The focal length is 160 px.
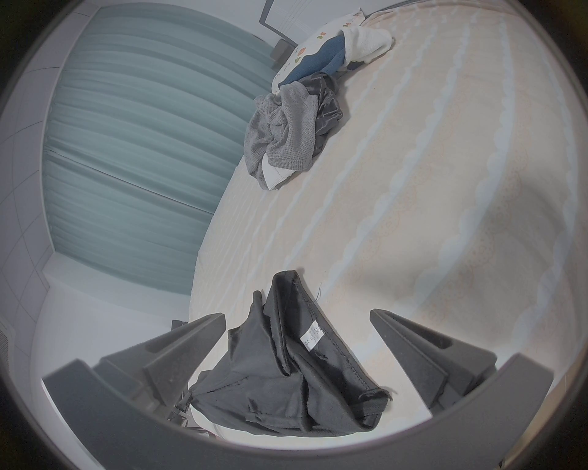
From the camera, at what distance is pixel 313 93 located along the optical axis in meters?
0.237

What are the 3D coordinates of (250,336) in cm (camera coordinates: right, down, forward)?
(-7.2, 16.5, 22.9)

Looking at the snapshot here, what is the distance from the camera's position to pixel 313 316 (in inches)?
6.51

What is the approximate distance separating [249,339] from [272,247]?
16.3 cm

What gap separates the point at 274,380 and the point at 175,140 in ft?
5.652

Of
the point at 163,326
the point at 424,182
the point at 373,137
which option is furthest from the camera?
the point at 163,326

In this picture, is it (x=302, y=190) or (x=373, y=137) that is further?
(x=302, y=190)

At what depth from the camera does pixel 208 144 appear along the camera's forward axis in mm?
1213

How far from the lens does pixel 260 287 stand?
0.280 m

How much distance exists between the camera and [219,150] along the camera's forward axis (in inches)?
50.44

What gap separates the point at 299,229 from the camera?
241 millimetres

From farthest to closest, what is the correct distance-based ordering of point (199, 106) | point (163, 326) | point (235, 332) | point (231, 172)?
1. point (163, 326)
2. point (231, 172)
3. point (199, 106)
4. point (235, 332)

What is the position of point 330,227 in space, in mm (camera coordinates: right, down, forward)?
(45, -9, 191)

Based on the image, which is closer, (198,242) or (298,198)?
(298,198)

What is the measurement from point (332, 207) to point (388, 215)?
3.04 inches

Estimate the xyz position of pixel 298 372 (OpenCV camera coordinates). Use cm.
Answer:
(0.5, 14.7, 13.9)

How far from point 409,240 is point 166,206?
6.385ft

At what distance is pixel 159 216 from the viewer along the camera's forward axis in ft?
4.607

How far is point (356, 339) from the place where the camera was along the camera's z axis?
12.2 centimetres

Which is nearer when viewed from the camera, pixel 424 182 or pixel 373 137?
pixel 424 182

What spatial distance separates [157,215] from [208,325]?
197.6cm

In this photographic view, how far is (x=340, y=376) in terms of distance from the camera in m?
0.112

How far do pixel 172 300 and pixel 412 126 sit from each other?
3.001m
